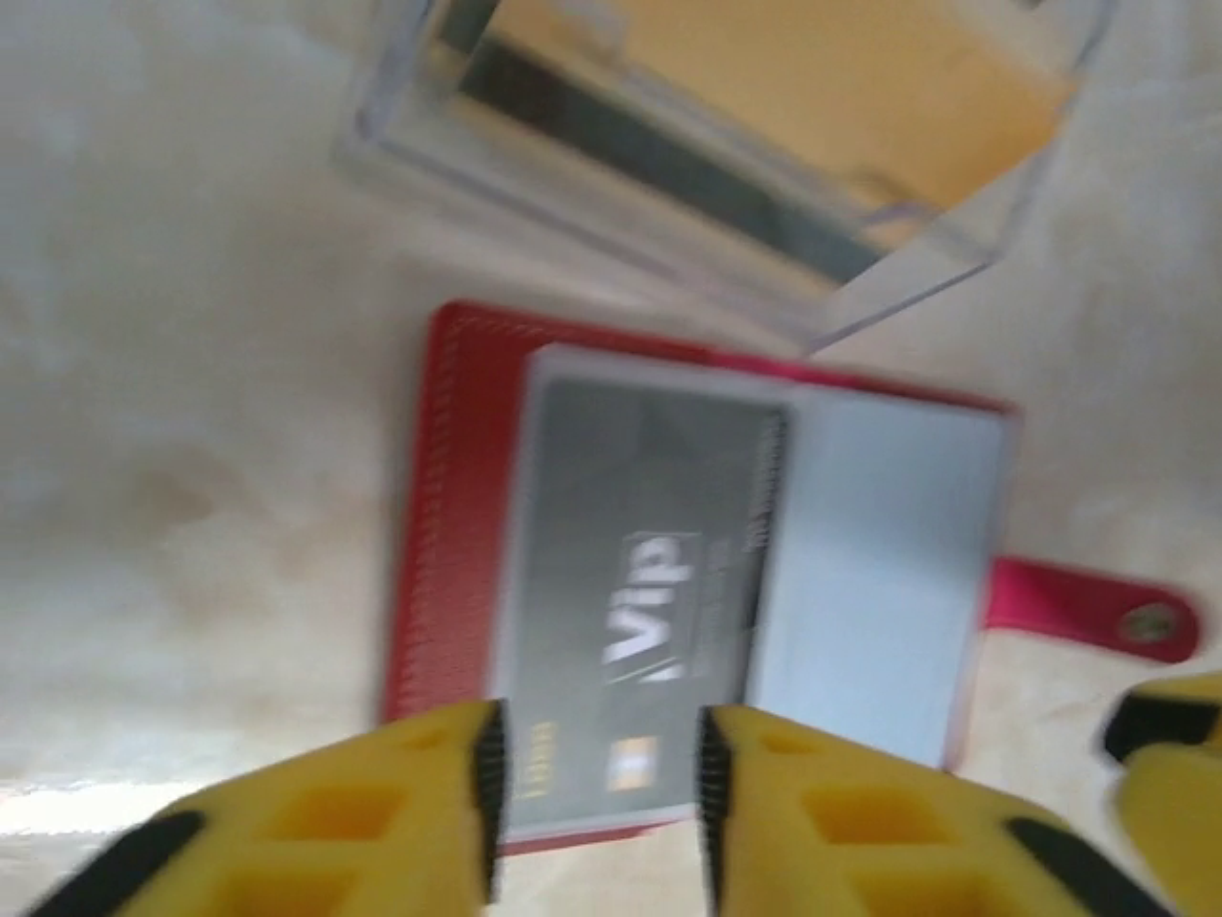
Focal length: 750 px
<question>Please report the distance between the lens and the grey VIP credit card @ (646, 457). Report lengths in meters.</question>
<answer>0.145 meters.</answer>
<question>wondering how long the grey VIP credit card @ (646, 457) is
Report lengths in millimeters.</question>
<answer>94 millimeters.</answer>
